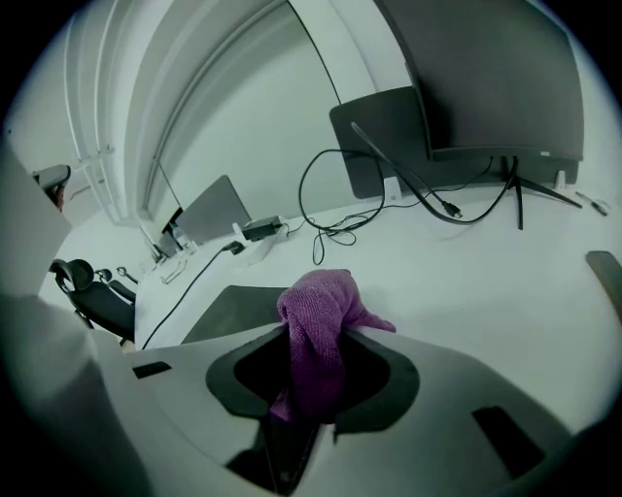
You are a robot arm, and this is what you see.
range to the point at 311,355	7.8 centimeters.
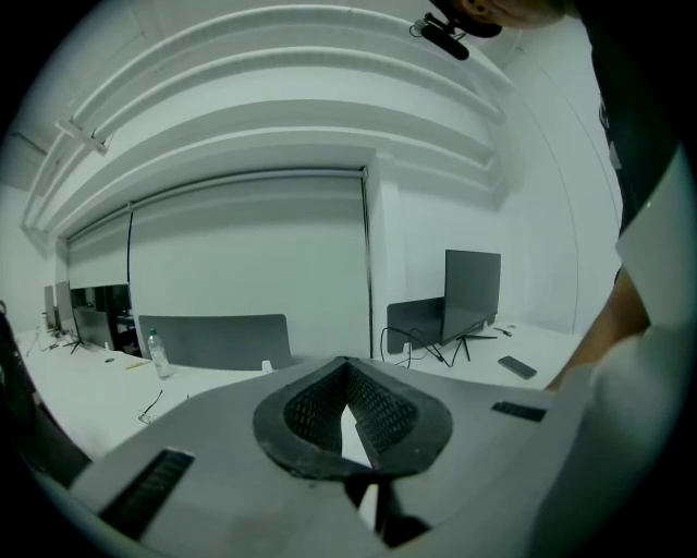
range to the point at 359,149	73.1 centimeters.
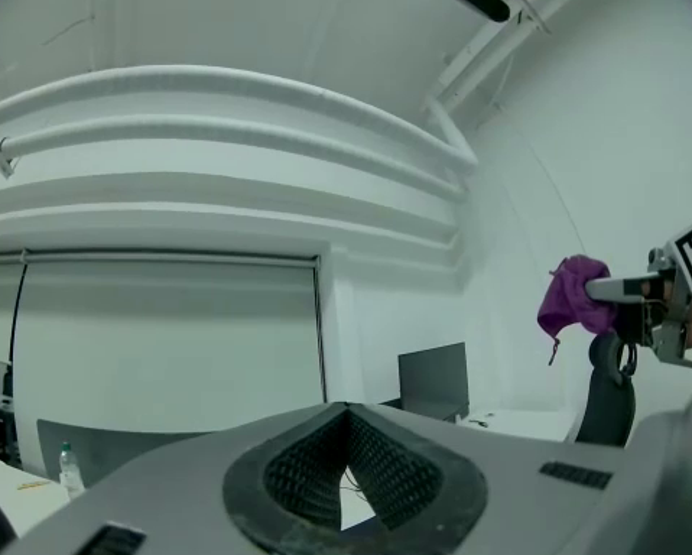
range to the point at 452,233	154.2 centimeters.
